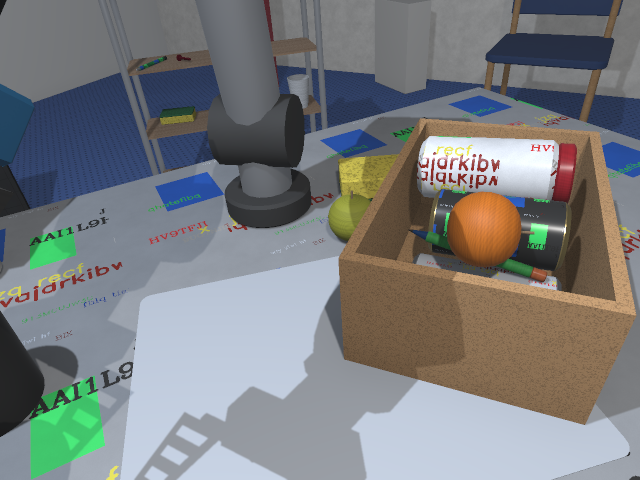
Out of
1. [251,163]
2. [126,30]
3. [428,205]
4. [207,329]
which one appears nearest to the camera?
[207,329]

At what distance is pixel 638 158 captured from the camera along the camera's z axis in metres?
0.701

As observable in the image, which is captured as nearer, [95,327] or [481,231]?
[481,231]

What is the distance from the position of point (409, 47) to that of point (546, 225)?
2613 mm

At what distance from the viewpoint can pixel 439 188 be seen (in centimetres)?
47.8

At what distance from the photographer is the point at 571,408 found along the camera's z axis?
13.84 inches

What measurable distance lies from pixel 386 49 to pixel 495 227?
9.290 ft

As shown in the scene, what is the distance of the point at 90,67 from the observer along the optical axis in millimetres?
3598

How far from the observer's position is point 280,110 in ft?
1.779

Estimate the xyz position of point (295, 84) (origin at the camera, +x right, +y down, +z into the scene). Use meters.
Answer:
(-0.083, -0.529, 1.549)

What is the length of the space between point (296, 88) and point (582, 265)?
130.2cm

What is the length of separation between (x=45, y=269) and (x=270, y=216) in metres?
0.290

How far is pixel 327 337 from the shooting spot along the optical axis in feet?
1.469

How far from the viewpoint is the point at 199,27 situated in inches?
152.14

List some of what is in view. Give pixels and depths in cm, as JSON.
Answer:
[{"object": "jar", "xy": [497, 167], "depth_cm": 44.5}]

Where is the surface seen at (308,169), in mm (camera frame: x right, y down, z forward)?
(-19, -116, 748)

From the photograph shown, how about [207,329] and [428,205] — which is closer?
[207,329]

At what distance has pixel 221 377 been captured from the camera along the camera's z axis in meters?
0.417
